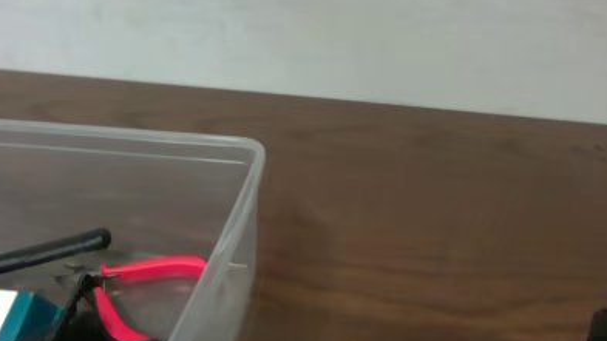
Guess how far the surface at (189,261) is from the lens. In inches, please.
14.0 inches
The surface at (54,67): less than 50 inches from camera?
yes
Along the viewing direction, how far away is the surface at (513,20)? In inches, please.
20.8 inches
What margin of depth does the surface at (491,167) have over the surface at (153,312)? In inches, please.
6.1 inches
How far away from the viewer does the surface at (558,273) sit? In inches, please.
13.8 inches
In the actual world, the surface at (510,6) is how far from the surface at (189,261)? In inches, please.
16.6 inches
